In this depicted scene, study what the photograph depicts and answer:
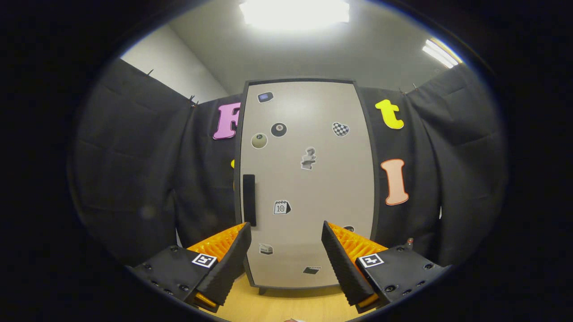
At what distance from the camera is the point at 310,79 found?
38.3 cm

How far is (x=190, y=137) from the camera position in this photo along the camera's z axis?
865mm

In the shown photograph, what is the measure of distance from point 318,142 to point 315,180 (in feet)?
0.351

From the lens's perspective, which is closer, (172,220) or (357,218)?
(357,218)

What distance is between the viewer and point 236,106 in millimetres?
895

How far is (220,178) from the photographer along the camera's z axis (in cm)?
79.6

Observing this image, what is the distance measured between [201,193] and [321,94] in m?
0.863

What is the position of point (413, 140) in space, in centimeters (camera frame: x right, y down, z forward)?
(81.6, -20.4, 70.3)

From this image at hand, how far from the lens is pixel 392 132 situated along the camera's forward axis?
0.780 metres

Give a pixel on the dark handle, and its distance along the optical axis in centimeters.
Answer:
(249, 200), 33.0 centimeters

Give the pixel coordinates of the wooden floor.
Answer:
(286, 304)

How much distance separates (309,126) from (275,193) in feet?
0.684

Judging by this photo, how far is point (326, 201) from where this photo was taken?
32.9cm

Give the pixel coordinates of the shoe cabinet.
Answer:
(307, 183)

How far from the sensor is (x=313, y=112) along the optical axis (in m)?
0.365

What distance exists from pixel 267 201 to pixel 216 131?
2.619 feet

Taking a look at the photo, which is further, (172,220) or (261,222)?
(172,220)

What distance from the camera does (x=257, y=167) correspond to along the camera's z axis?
0.350 metres

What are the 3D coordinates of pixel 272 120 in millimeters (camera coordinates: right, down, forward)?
(-48, -140, 368)
